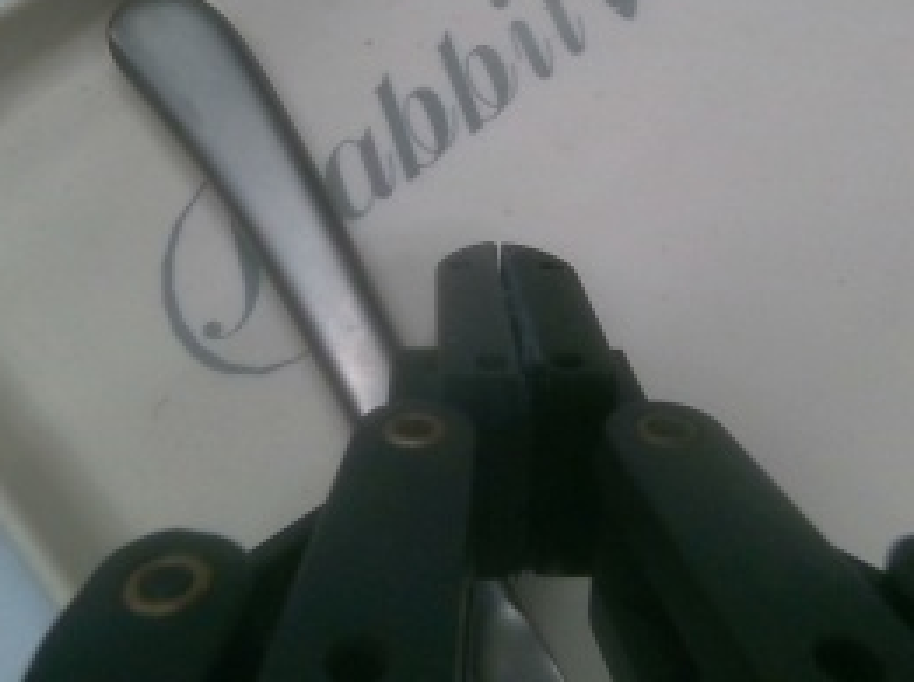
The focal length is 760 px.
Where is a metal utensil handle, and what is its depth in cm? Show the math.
Location: (183, 57)
Edges: (235, 215), (311, 164)
Size in pixels = √((311 − 235)² + (215 − 164)²) = 92 px
True size ≈ 1.4 cm
Distance from the camera = focal length × true size ÷ size in pixels = 760 × 1.4 ÷ 92 = 11.6 cm
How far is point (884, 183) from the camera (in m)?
0.13
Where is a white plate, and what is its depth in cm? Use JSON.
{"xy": [828, 152], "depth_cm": 13.0}
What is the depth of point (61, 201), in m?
0.12
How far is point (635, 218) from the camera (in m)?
0.12
